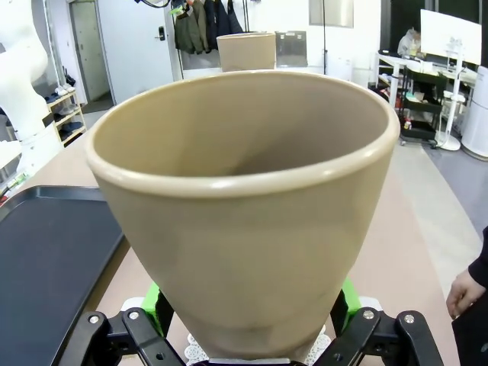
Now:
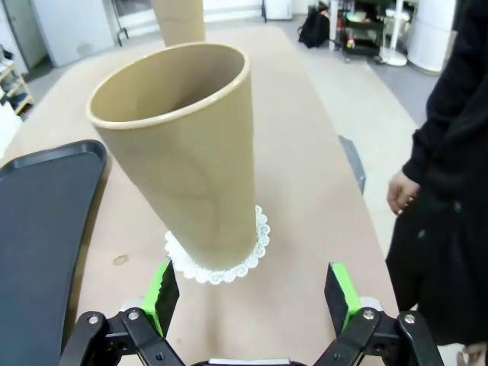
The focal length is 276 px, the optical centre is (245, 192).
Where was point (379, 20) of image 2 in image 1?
[436, 102]
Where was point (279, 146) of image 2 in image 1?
hidden
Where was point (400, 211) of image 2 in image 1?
[458, 316]
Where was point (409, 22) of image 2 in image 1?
[464, 104]
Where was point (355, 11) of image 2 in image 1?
[414, 91]
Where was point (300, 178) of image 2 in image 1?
[378, 287]
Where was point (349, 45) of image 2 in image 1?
[406, 126]
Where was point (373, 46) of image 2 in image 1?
[429, 128]
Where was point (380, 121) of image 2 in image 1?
[431, 209]
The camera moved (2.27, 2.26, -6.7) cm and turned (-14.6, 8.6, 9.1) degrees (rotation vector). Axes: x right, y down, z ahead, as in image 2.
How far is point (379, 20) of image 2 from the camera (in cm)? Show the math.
In image 1: (436, 102)
Lens distortion: too large to triangulate
Depth ≈ 204.6 cm
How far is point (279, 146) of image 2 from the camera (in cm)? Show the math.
In image 1: hidden, so can't triangulate
Depth ≈ 31.7 cm
